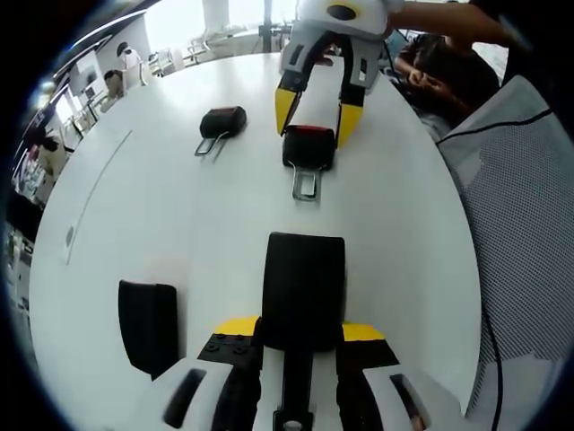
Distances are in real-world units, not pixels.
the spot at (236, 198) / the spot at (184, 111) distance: 22.6 cm
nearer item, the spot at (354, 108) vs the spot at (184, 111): the spot at (354, 108)
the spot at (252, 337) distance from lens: 7.9 cm
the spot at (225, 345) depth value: 7.1 cm
